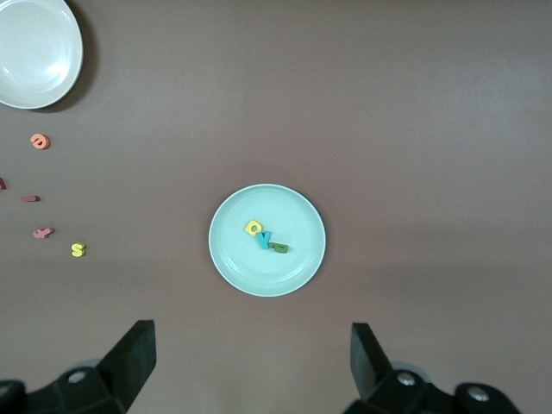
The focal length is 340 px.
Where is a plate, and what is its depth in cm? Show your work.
Pixel: (261, 272)
Endpoints: (209, 240), (325, 240)
Span in pixels = 325 - 209 = 116 px
Physical span: about 19.9 cm
Distance = focal length * physical span / span in pixels = 340 * 19.9 / 116 = 58.3 cm
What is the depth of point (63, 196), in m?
0.596
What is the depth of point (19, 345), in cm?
65.4
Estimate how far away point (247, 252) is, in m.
0.594
